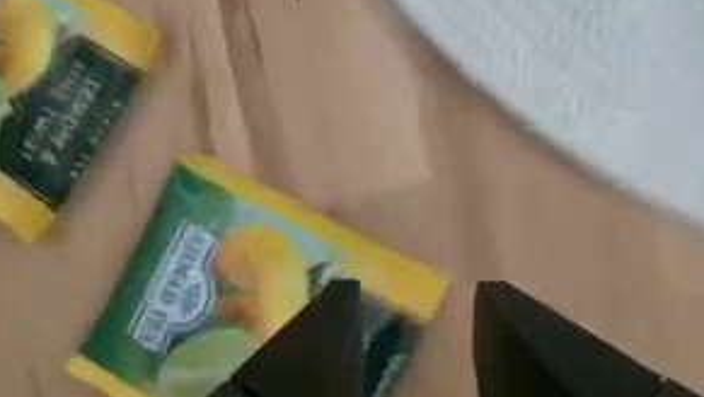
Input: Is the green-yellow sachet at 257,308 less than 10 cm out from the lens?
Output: No
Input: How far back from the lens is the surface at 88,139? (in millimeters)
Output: I'd say 210 mm.
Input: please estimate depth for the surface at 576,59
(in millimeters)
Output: Roughly 181 mm from the viewpoint.
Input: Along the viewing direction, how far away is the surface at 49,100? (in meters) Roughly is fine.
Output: About 0.21 m.
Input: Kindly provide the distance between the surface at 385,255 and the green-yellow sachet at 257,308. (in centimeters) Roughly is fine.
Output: Best guess: 3 cm.
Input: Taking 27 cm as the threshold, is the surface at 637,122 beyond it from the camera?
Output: No
